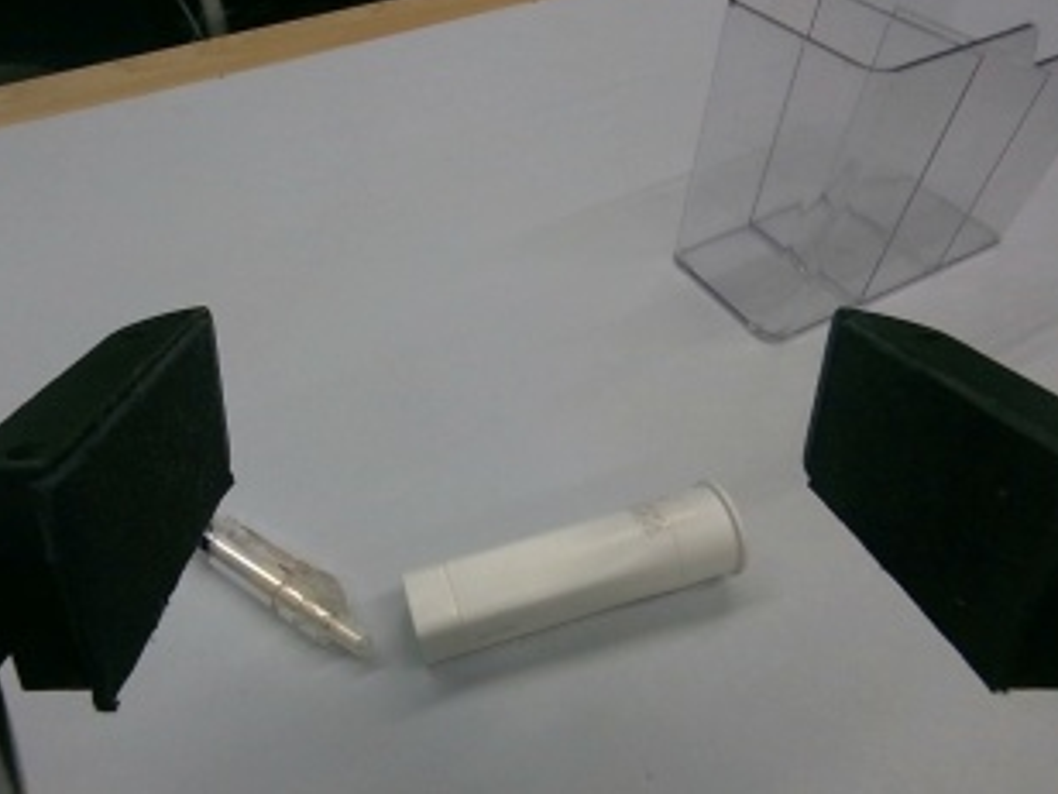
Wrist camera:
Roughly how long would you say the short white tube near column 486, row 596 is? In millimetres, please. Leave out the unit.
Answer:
87
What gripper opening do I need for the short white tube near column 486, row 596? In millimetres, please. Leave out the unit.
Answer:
23
